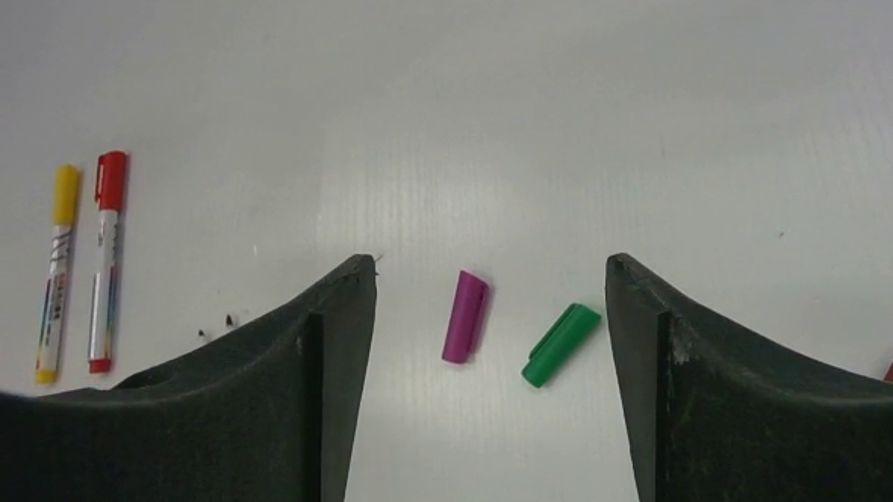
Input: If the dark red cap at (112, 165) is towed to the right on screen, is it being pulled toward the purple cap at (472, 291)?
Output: Yes.
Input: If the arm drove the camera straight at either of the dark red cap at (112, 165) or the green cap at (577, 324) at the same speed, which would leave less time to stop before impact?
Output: The green cap.
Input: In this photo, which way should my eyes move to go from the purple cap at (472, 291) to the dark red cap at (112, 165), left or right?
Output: Left.
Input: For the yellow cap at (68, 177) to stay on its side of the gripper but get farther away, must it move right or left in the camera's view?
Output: Left.
